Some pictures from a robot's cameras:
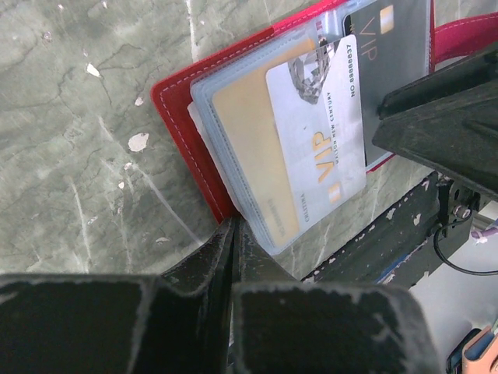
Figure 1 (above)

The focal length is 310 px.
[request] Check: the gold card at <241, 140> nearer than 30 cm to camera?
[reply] Yes.
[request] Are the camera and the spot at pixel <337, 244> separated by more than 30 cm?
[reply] No.
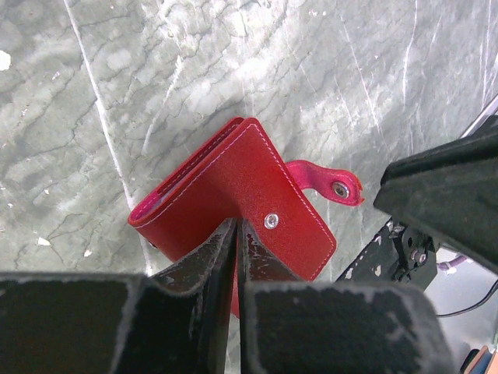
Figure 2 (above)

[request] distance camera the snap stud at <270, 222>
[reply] 16.2 cm.
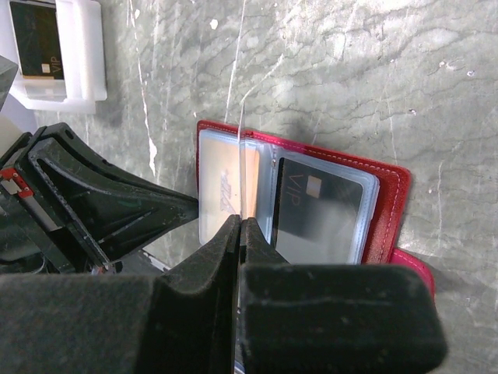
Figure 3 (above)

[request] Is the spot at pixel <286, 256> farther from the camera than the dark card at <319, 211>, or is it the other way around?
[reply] The spot at pixel <286, 256>.
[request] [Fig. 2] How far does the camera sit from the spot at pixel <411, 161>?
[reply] 12.7 cm.
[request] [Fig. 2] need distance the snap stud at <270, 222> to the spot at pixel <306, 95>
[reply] 8.0 cm.
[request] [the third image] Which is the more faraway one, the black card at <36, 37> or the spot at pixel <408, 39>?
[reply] The black card at <36, 37>.
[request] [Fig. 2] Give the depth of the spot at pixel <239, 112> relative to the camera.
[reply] 16.0 cm.
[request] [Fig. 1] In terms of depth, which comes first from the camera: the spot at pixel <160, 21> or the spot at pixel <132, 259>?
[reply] The spot at pixel <160, 21>.
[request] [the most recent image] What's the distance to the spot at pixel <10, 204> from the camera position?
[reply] 17.9 cm.
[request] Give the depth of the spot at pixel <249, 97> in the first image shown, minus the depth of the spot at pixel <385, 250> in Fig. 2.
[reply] -15.0 cm.
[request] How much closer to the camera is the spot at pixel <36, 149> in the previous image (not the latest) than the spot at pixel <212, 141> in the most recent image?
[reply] 10.0 cm.
